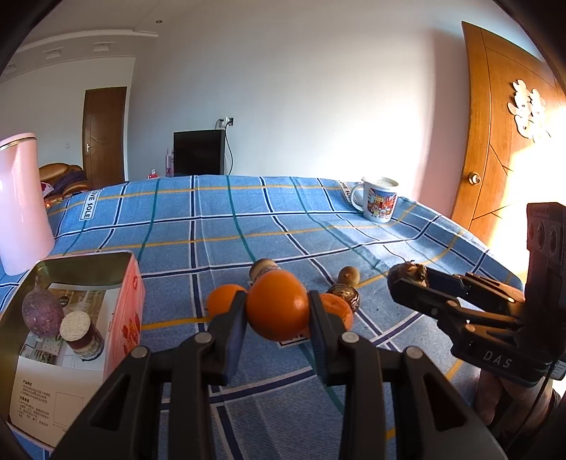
| the surface at (155, 104) ↔ the surface at (310, 200) distance | 3.1 m. |
| lens-to-surface at (169, 115) distance | 2.1 m. |
| the surface at (187, 143) distance to camera | 1.7 m. |
| point-to-point distance the surface at (187, 143)–the surface at (216, 339) | 2.0 m. |
| range to the surface at (180, 90) | 1.8 m. |
| farther from viewpoint the surface at (155, 104) vs the surface at (310, 200) | The surface at (155, 104). |
